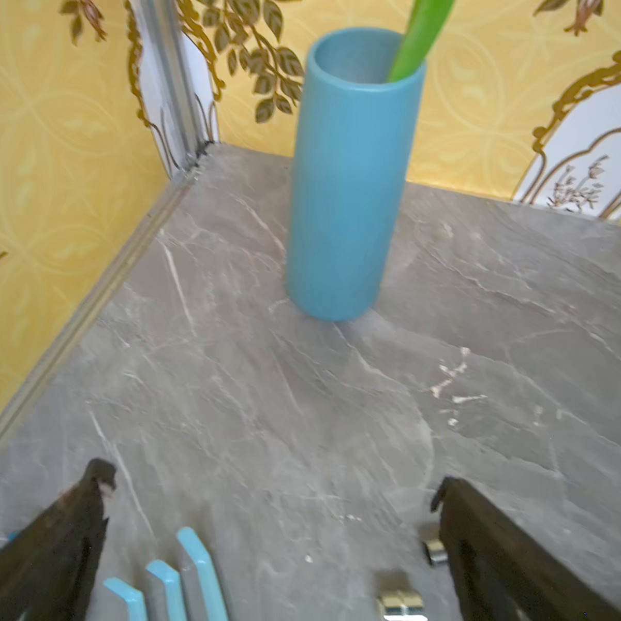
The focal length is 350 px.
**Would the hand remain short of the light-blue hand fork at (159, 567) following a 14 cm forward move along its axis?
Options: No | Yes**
No

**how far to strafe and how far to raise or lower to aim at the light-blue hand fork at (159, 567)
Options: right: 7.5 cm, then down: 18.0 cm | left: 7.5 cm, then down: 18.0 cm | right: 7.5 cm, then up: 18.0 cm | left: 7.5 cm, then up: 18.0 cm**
left: 7.5 cm, then down: 18.0 cm

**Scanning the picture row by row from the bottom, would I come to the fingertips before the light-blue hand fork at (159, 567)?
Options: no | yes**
no

